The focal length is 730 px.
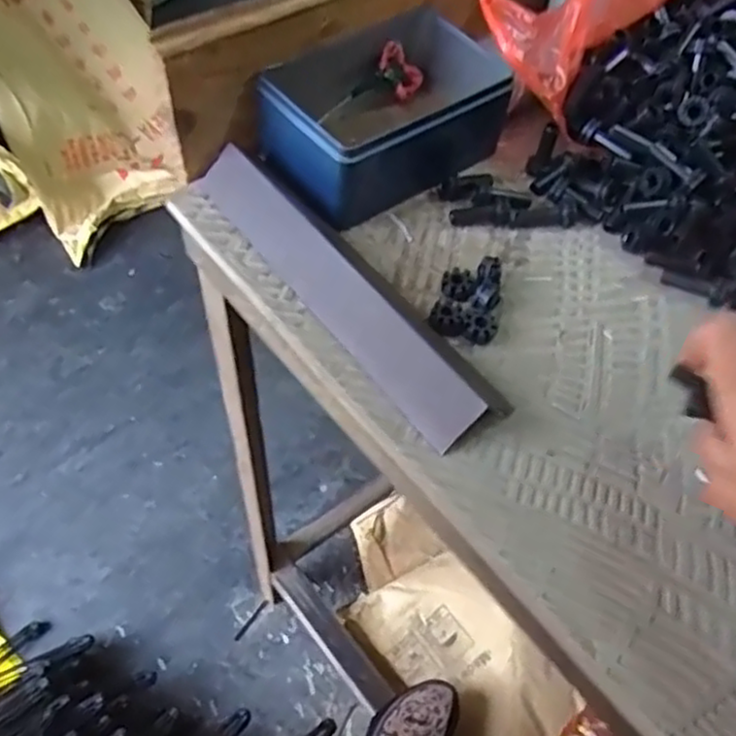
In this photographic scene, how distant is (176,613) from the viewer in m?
1.115

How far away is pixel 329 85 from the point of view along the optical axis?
0.497 m

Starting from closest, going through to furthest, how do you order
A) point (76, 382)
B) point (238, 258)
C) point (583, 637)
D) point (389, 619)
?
point (583, 637) < point (238, 258) < point (389, 619) < point (76, 382)

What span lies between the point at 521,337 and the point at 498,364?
2.6 cm

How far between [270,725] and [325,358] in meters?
0.813

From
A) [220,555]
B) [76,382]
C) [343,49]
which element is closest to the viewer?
[343,49]

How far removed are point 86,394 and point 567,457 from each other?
119.9 cm

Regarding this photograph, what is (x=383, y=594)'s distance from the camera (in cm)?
103.5

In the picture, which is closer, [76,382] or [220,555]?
[220,555]

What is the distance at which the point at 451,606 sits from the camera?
39.85 inches

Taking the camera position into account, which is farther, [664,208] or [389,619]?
[389,619]

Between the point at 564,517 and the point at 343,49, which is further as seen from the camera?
the point at 343,49

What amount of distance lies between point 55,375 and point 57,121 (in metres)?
0.587

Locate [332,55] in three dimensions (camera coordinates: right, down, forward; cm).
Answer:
(-2.4, -20.8, 48.4)

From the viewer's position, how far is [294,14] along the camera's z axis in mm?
444

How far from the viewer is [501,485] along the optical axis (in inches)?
14.20

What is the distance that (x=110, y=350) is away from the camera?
1.460m

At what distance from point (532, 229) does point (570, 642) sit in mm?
264

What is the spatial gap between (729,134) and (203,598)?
3.183 feet

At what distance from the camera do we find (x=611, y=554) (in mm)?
342

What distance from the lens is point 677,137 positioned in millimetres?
481

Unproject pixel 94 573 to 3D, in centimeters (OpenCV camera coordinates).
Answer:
(-43.5, 32.7, 115.4)

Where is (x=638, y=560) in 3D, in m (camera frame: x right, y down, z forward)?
(0.128, 0.091, 0.342)
